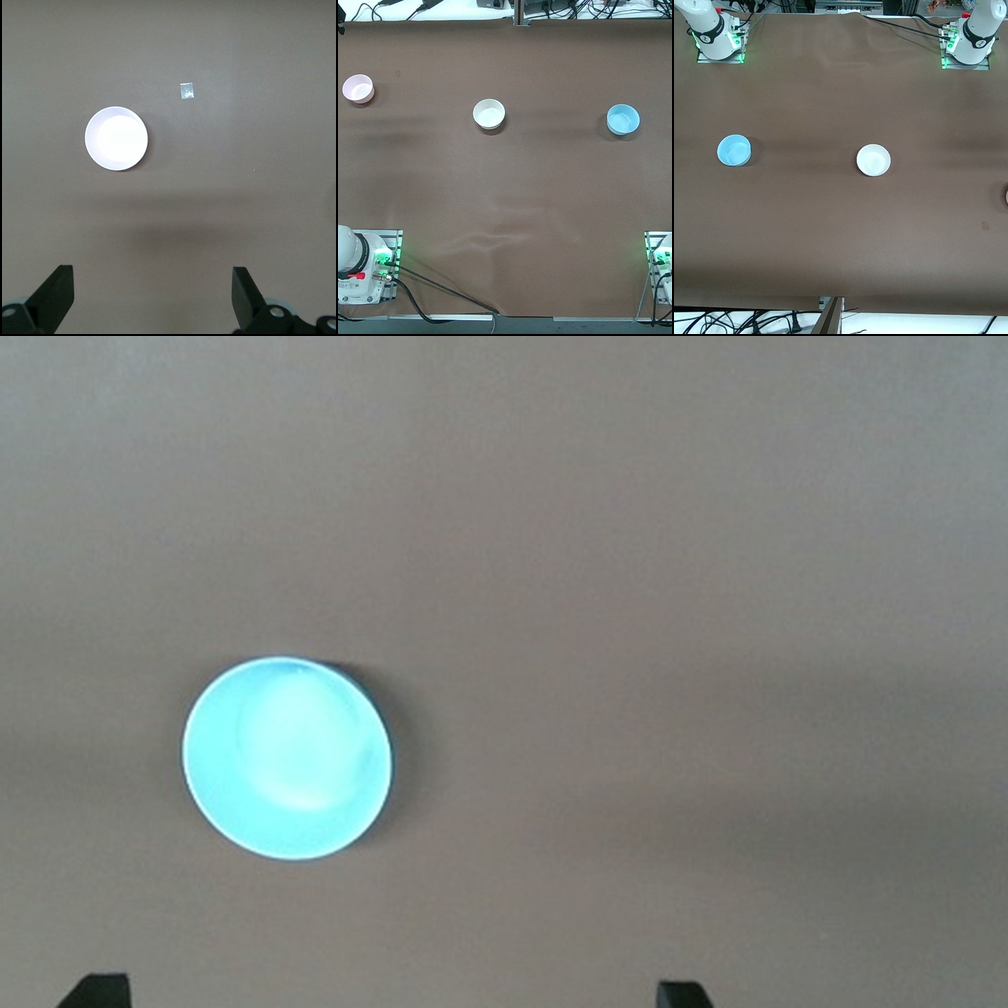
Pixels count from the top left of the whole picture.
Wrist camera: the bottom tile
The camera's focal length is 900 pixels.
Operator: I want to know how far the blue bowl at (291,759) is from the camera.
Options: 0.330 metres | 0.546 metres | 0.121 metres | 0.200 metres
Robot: 0.546 metres
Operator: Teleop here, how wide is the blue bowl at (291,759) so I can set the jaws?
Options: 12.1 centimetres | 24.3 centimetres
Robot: 12.1 centimetres
